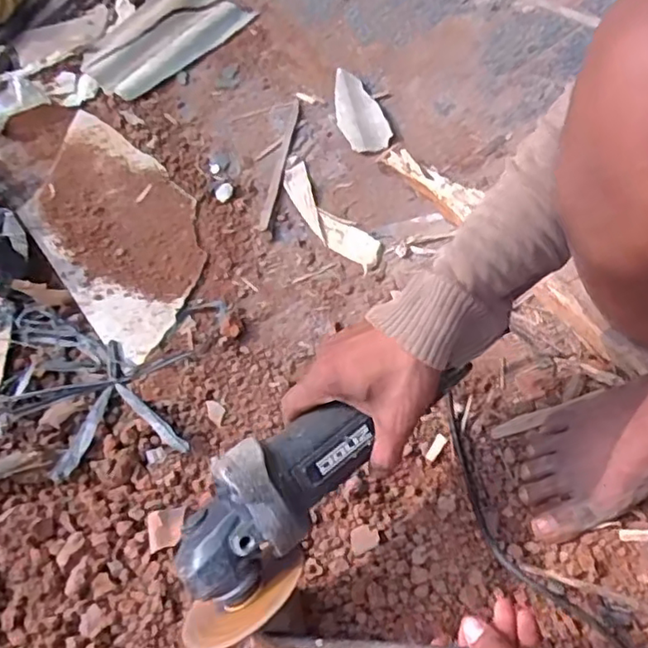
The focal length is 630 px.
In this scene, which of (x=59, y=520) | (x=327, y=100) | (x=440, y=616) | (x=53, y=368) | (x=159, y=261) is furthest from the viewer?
(x=327, y=100)

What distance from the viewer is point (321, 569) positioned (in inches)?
21.74

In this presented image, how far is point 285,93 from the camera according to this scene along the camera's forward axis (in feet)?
2.889

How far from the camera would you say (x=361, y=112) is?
2.691 ft

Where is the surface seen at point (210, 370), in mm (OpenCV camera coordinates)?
(-117, 47, 666)

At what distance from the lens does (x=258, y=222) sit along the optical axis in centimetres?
76.7

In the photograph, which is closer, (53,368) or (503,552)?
(503,552)

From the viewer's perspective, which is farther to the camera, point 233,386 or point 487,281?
point 233,386

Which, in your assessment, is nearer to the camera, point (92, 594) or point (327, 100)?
point (92, 594)

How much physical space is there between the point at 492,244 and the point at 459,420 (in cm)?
23.0

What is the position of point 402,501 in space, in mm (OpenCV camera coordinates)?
(73, 161, 579)

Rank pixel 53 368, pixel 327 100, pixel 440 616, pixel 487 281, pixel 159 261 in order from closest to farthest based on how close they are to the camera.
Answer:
1. pixel 487 281
2. pixel 440 616
3. pixel 53 368
4. pixel 159 261
5. pixel 327 100

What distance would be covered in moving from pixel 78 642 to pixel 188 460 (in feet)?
0.545

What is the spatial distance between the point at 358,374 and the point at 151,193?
1.617ft

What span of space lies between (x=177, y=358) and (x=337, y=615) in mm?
300

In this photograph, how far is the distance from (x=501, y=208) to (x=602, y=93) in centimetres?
25.0

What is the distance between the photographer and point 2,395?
0.664 m

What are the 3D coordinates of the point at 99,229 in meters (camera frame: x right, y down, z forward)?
(-0.274, -0.117, 0.783)

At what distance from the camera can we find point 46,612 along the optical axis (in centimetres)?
56.4

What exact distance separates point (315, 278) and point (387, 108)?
0.939 ft

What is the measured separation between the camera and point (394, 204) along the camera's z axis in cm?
74.9

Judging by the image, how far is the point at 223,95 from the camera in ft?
2.936

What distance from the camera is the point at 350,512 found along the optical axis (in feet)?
1.887
